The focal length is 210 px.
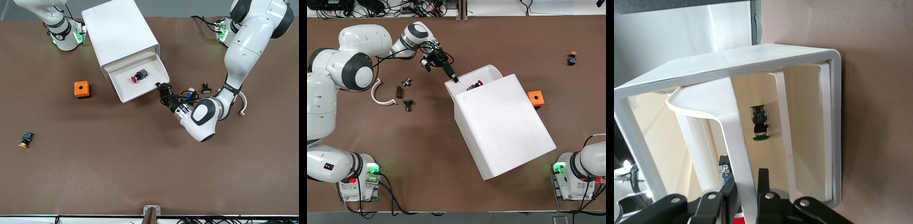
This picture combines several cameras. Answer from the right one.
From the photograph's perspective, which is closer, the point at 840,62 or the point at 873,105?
the point at 873,105

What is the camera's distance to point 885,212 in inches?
10.15

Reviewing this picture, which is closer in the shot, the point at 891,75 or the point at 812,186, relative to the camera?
the point at 891,75

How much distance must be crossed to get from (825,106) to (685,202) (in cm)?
24.6

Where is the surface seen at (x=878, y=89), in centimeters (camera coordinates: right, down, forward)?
(12.8, -2.5, 23.0)

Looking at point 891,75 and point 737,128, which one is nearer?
point 737,128

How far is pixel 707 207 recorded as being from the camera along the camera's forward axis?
0.110 metres

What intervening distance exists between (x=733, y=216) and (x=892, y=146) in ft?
0.615

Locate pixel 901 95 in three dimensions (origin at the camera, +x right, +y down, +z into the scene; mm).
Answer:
(136, -16, 203)

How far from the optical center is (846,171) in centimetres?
33.5

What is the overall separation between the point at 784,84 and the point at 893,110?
12.8 centimetres

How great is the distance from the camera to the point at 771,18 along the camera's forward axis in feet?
1.875

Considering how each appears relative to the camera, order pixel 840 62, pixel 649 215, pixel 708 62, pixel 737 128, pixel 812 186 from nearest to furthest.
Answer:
1. pixel 649 215
2. pixel 737 128
3. pixel 840 62
4. pixel 708 62
5. pixel 812 186

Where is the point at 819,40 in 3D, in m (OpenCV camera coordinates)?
(0.092, -0.117, 0.336)

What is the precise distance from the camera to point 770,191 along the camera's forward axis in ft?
0.414

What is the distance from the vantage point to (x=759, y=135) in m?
0.476

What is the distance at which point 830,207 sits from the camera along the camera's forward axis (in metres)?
0.377

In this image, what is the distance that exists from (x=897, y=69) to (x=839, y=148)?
16.6 cm

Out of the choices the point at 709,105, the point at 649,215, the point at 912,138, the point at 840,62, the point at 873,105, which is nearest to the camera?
the point at 649,215

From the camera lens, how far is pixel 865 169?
28.3cm

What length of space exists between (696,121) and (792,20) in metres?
0.293

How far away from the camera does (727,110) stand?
0.466 feet

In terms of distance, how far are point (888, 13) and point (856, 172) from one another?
21.6cm
